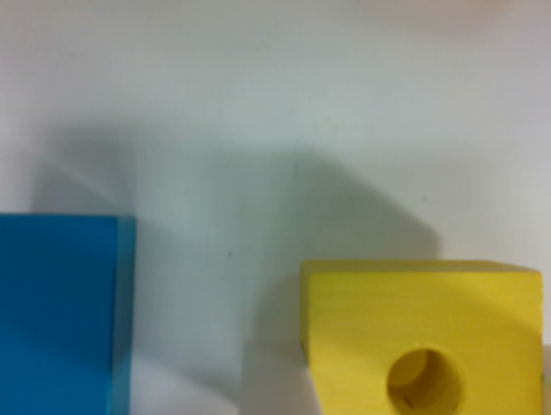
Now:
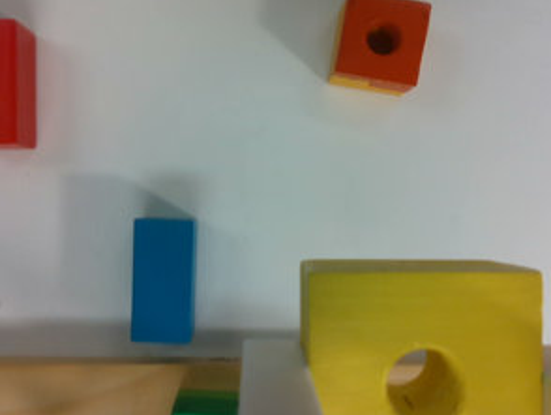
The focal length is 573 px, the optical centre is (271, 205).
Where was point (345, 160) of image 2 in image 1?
[427, 104]
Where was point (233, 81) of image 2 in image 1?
out of view
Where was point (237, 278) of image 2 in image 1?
[216, 334]
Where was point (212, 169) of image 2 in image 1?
[169, 121]
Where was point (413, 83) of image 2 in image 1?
out of view
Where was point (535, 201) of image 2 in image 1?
out of view
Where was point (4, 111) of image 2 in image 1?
out of view
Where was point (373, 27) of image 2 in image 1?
out of view
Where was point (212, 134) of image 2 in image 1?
[169, 52]
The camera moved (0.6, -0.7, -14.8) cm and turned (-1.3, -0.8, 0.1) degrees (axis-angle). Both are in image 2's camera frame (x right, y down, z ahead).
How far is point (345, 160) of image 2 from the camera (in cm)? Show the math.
In image 1: (427, 104)
Lens distortion: small
Corrected for the turn = (427, 104) rotated by (1.3, 0.8, -0.1) degrees = (436, 90)
Disparity in x = 436 - 345 = 91 px
Pixels from centre = 436 - 271 = 165 px
Depth = (focal length * move right - pixels from centre * move ahead) / disparity = (573 * 0.6 - 165 * (-14.8)) / 91 = (343.8 - (-2442)) / 91 = 2785.8 / 91 = 30.6 cm
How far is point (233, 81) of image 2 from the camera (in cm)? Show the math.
In image 1: out of view, so can't triangulate
Estimated depth ~ 30.4 cm
